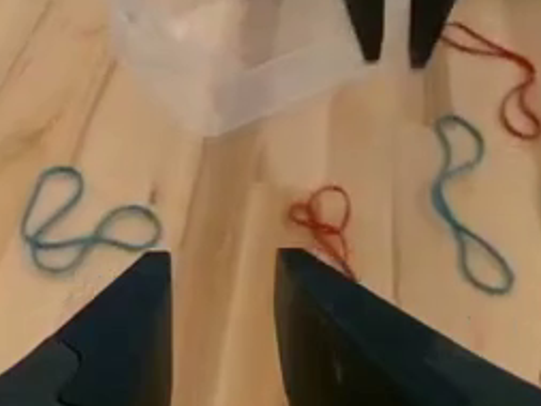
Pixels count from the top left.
Depth-wise, the surface at [360, 33] or the bin @ [225, 30]: which comes first?
the surface at [360, 33]
Distance between the surface at [58, 80] and the surface at [95, 54] please
38 mm
What's the z-distance of the surface at [199, 276] from the camera?
395 mm
Need depth of the surface at [95, 54] from the camera.
499 mm
How far from the camera would you say the surface at [430, 206] is?
455 mm
Ranking the surface at [225, 276] and the surface at [58, 80] by distance from the camera, which comes out farther?
the surface at [58, 80]
Estimate the distance between the camera and the surface at [165, 97].
476 mm
What's the spatial distance between the bin @ [225, 30] and the surface at [165, 97]?
94 mm
